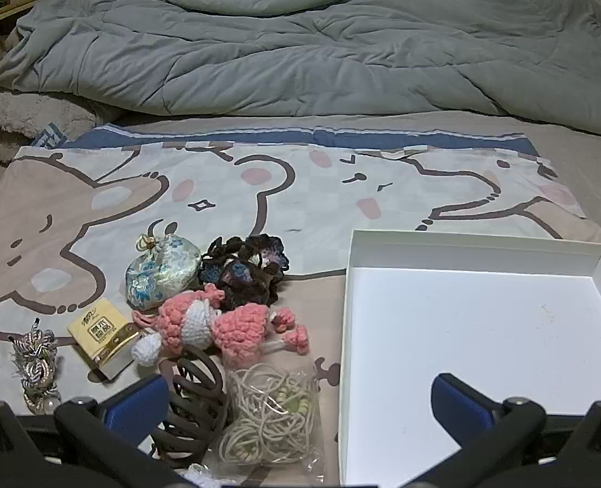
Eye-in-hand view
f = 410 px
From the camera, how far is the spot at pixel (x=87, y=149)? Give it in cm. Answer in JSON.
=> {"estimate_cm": 64.4}
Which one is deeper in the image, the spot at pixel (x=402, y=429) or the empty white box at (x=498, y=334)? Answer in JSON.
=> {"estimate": "empty white box at (x=498, y=334)"}
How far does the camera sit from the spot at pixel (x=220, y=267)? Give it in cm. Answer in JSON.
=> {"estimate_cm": 40.2}
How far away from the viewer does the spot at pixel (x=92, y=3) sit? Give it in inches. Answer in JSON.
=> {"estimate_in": 32.7}
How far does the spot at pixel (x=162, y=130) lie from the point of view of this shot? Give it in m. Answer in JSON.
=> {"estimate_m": 0.773}
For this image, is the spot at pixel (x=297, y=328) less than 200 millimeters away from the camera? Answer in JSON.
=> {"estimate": false}
